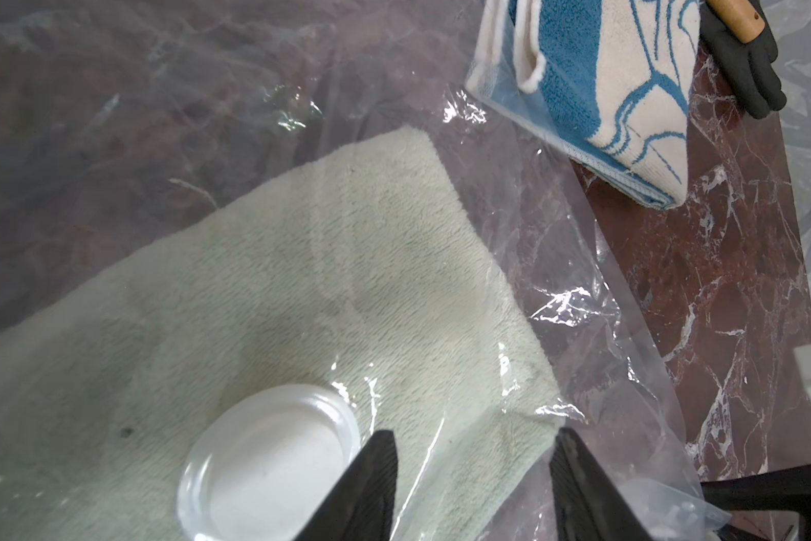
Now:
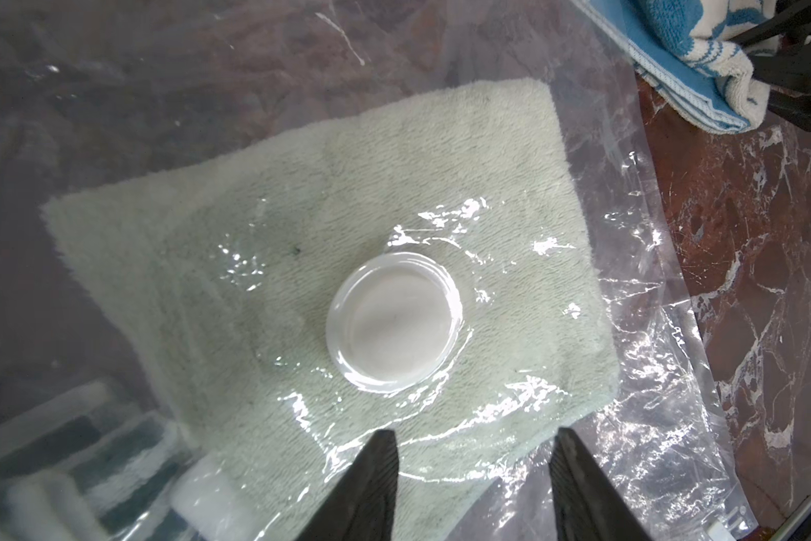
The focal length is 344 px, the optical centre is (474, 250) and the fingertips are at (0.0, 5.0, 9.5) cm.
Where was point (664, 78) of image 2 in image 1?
[586, 159]
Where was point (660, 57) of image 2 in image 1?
[575, 142]
